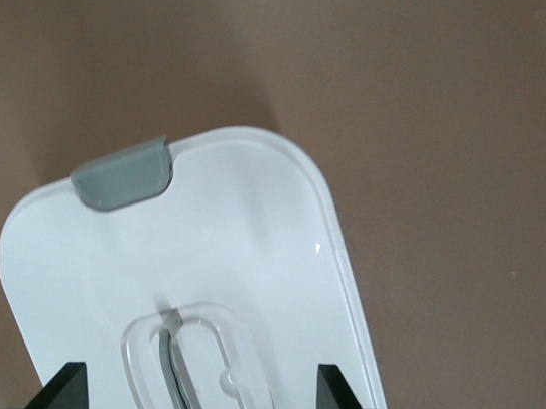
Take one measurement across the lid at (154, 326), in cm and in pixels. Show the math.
Real size ≈ 22.6 cm
Opposite edges: (33, 359), (351, 273)
Apparent size = sqrt((351 - 33)^2 + (359 - 273)^2) = 329 px
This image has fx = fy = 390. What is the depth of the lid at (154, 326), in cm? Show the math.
Depth = focal length * real size / apparent size = 390 * 22.6 / 329 = 26.8 cm
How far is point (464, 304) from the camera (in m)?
0.38
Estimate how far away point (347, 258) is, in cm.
23.4
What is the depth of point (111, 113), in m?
0.39
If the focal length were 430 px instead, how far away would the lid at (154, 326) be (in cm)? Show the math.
Depth = focal length * real size / apparent size = 430 * 22.6 / 329 = 29.5 cm
